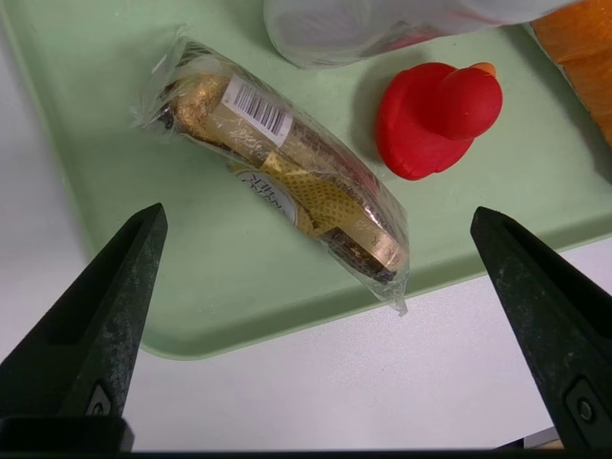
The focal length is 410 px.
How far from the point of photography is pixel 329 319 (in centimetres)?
20.3

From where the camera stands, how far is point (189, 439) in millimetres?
210

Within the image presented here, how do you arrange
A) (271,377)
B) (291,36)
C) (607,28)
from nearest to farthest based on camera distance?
1. (291,36)
2. (607,28)
3. (271,377)

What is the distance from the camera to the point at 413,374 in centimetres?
23.7

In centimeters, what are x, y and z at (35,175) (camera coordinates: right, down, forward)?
(-10.8, -2.2, 15.9)

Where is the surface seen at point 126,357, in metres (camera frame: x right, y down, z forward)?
(-0.040, 0.028, 0.089)

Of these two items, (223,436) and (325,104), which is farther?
(223,436)

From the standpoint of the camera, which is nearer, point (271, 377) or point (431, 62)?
point (431, 62)

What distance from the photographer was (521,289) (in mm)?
100

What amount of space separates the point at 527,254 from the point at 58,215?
0.17 metres

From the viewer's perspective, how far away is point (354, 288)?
0.21 m

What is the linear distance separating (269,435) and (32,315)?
13.4cm

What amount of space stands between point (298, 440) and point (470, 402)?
0.11 m

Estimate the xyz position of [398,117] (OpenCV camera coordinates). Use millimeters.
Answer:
(37, -45, 169)

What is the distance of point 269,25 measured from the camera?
150 millimetres

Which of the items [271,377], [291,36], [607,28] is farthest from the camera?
[271,377]

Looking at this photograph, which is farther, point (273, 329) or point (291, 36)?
point (273, 329)

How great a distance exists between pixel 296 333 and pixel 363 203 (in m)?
0.09

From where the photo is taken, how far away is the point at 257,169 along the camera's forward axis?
0.14 m

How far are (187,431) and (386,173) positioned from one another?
165mm

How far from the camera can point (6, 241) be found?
0.531ft

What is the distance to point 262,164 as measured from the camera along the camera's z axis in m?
0.14

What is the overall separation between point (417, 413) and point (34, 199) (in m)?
0.23
